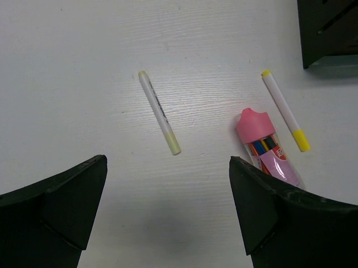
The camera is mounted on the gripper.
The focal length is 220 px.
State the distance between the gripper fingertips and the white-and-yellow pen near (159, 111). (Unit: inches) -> 6.3 in.
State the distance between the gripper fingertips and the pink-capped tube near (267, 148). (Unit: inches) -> 6.3 in.
